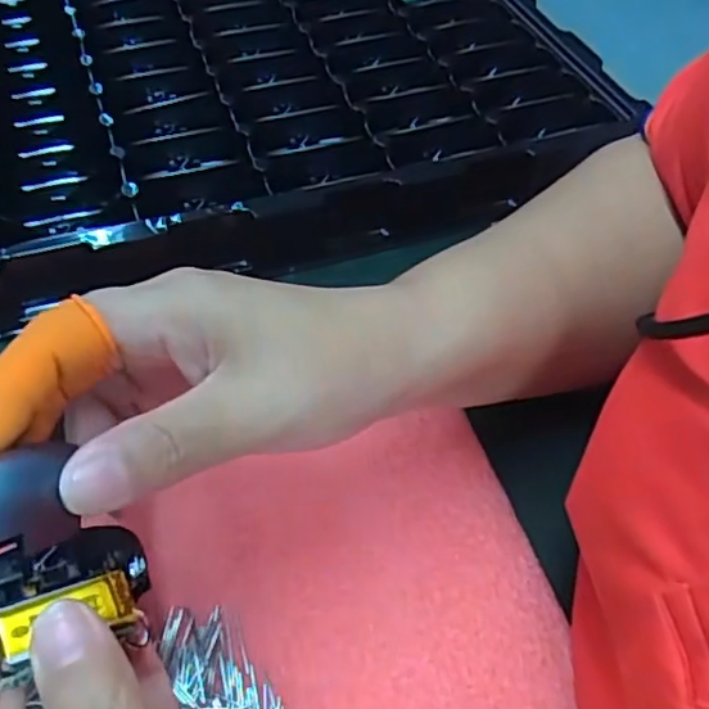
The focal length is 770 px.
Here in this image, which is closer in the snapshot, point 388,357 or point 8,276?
point 388,357

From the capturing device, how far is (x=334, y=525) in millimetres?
315

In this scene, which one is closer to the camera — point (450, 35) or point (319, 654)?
point (319, 654)

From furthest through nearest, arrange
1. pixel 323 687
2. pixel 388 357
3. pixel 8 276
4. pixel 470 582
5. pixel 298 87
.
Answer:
1. pixel 298 87
2. pixel 8 276
3. pixel 470 582
4. pixel 323 687
5. pixel 388 357

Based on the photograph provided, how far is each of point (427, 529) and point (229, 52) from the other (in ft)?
1.06

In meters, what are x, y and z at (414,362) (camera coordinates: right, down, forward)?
(0.019, 0.002, 0.251)

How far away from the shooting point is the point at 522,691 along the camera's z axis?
0.29 meters

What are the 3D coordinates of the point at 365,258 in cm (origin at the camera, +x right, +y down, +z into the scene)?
(0.6, -5.3, 42.6)

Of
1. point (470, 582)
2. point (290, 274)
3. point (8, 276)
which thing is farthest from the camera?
point (290, 274)

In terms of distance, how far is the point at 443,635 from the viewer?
294 mm

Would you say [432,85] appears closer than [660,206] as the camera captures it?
No

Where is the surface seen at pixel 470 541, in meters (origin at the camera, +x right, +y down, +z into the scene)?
(0.046, 0.074, 0.318)

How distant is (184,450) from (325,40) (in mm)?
361

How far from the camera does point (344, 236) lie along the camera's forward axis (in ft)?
1.37

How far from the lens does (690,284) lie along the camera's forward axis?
24.4 centimetres

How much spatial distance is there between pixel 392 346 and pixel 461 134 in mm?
246

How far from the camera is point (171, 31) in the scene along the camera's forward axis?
481mm

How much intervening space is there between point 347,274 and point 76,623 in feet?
0.88

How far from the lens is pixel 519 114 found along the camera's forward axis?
1.500ft

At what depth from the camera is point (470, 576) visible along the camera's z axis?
310mm

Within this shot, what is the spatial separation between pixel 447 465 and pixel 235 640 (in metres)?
0.11

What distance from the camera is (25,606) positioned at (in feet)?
0.64

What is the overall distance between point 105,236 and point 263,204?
80mm
